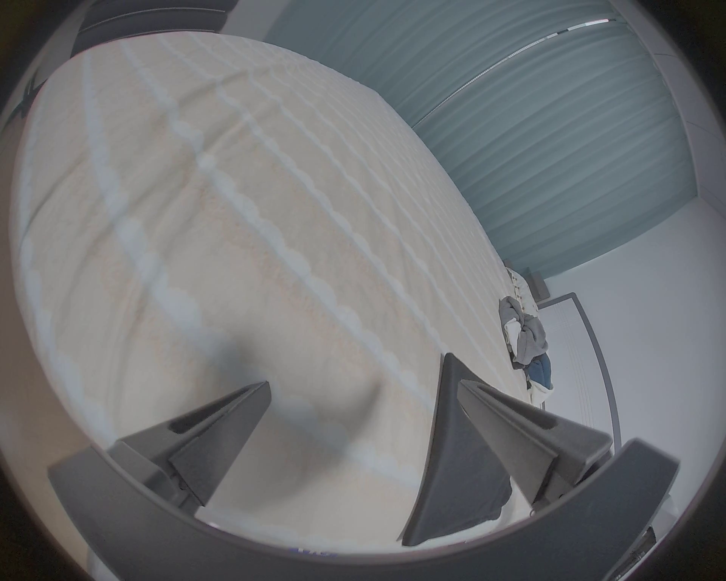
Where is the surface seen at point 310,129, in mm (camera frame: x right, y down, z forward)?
(-70, -217, 214)

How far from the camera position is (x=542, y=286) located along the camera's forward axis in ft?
4.372

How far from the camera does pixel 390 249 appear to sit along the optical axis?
0.740 ft

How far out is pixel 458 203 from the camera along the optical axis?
0.773 m

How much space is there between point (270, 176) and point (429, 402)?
0.854 feet

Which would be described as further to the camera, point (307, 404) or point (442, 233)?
point (442, 233)

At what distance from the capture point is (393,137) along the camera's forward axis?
0.487 m

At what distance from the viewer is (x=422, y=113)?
1013mm

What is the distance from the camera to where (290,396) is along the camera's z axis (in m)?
0.101

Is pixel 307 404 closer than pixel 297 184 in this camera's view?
Yes

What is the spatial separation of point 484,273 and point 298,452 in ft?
2.157

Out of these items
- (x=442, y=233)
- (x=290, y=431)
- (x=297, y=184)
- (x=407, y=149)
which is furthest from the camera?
(x=407, y=149)

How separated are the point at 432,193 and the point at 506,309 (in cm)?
43.0

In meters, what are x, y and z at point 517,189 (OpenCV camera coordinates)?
(1.128, -0.735, 1.091)

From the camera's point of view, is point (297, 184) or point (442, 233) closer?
point (297, 184)

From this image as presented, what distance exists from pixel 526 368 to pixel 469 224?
634mm

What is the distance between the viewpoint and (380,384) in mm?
146

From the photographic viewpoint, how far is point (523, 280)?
1.149 m

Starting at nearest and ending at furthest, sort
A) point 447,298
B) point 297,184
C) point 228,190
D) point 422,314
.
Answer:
point 228,190
point 297,184
point 422,314
point 447,298

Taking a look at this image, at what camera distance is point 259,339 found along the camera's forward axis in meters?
0.102

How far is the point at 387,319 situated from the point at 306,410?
10.5 centimetres

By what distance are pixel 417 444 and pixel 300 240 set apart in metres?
0.202

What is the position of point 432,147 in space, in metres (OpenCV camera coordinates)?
(0.496, -1.010, 1.145)
